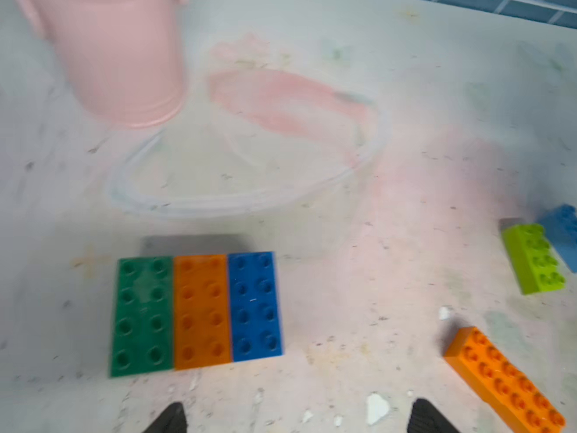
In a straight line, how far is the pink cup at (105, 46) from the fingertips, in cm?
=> Something like 23.3 centimeters.
